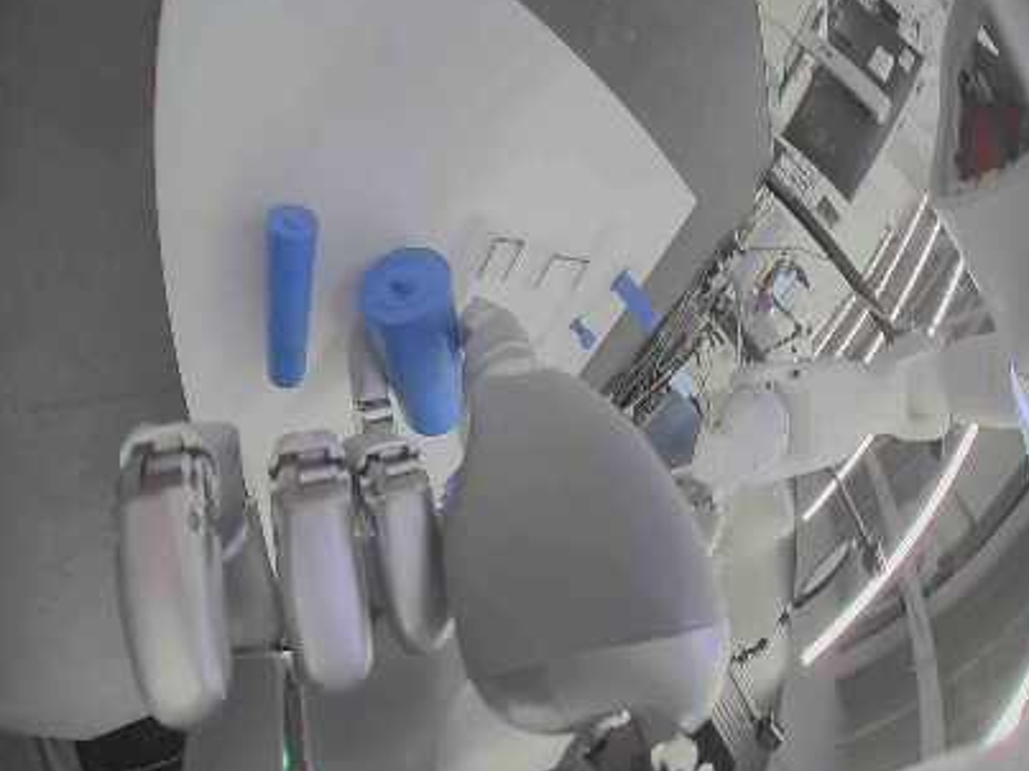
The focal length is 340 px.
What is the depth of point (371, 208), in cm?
10.4
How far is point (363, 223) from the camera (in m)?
0.106
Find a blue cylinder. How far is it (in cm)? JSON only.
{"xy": [289, 228], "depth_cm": 8.0}
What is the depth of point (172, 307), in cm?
7.8
